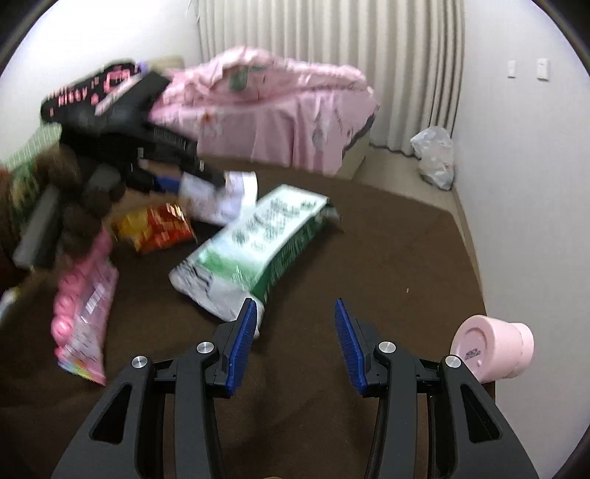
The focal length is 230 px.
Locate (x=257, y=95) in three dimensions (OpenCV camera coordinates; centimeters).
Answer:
(-7.5, -29.8, 37.3)

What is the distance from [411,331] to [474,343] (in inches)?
2.21

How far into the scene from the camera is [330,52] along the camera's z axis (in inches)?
58.43

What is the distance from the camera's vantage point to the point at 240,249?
0.563ft

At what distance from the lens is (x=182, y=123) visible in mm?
450

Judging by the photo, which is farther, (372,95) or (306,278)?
(372,95)

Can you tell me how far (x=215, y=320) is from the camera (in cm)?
15.7

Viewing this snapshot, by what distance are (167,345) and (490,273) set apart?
993mm

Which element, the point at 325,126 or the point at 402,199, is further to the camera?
the point at 325,126

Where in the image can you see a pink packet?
(85, 306)

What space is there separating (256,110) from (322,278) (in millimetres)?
362

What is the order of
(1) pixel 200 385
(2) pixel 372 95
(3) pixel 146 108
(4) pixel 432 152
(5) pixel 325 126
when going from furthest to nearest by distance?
(4) pixel 432 152 > (2) pixel 372 95 > (5) pixel 325 126 > (3) pixel 146 108 > (1) pixel 200 385

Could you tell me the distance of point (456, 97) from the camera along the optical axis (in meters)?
1.241

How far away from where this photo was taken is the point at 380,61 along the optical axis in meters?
1.372

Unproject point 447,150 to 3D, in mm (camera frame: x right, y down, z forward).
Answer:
(1073, -691, 1249)

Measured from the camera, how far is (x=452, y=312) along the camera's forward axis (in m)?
0.173

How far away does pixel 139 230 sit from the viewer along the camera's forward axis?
0.188 metres

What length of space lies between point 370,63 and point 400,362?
7.287 feet

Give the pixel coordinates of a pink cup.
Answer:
[494,348]
